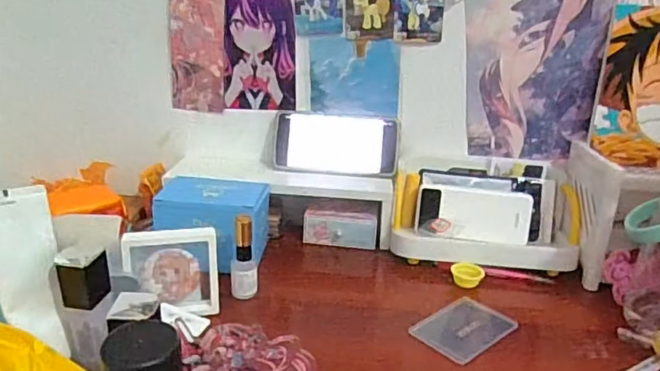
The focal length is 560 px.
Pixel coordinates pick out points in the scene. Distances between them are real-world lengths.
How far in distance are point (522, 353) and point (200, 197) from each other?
1.241 ft

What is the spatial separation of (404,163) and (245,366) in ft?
1.417

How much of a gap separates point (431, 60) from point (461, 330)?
34.9 cm

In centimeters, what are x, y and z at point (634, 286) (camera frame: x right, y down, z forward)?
(33.2, 11.0, 59.9)

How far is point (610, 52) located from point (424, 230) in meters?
0.318

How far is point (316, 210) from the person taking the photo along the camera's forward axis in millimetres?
737

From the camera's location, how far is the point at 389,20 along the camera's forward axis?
2.326 ft

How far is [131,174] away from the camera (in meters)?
0.782

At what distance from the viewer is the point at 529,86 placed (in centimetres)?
72.4

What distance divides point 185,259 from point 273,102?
281 mm

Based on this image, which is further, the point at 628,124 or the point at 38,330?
the point at 628,124

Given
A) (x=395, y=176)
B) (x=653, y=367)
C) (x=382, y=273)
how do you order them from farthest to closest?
(x=395, y=176) → (x=382, y=273) → (x=653, y=367)

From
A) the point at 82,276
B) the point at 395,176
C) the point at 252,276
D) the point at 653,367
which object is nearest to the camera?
the point at 82,276

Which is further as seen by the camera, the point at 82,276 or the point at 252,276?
the point at 252,276

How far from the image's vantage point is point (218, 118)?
0.766 m

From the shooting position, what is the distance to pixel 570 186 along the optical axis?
732 mm

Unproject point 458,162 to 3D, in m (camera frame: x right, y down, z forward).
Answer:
(0.175, -0.031, 0.760)

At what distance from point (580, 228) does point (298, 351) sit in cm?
44.4

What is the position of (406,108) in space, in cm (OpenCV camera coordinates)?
(10.2, -10.2, 74.5)

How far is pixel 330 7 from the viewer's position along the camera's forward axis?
2.324 ft

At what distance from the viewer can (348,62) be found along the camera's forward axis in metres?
0.731

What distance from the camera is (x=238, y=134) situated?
0.766 meters
